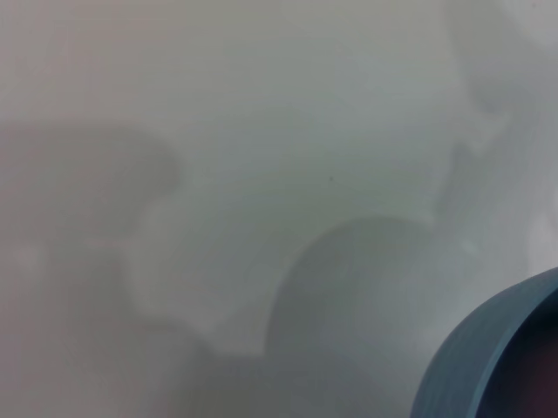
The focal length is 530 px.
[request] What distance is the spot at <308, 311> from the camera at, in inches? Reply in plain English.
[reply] The z-distance from the camera to the spot at <308, 311> is 10.0 inches.
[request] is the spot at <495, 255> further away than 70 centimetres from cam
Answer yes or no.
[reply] No
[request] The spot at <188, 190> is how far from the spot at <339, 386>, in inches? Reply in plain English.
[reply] Measured in 3D, the distance from the spot at <339, 386> to the spot at <188, 190> is 4.6 inches.
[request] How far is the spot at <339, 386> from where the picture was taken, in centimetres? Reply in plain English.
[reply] The distance from the camera to the spot at <339, 386> is 24.9 centimetres.
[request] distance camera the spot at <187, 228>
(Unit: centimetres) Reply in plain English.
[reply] The camera is separated from the spot at <187, 228> by 24.8 centimetres.
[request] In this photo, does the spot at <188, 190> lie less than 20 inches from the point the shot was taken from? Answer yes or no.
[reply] Yes
